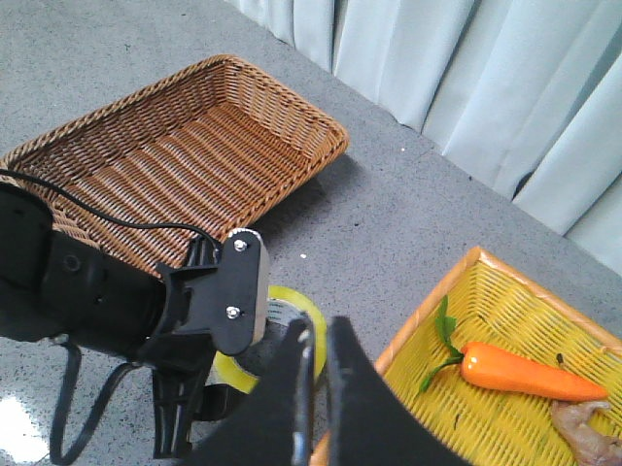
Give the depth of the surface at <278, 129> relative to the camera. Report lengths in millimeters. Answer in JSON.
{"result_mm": 645}

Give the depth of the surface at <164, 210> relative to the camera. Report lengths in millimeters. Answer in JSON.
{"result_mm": 552}

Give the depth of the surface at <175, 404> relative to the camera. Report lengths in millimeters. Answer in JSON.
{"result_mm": 314}

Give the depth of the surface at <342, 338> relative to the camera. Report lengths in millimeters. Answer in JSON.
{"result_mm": 99}

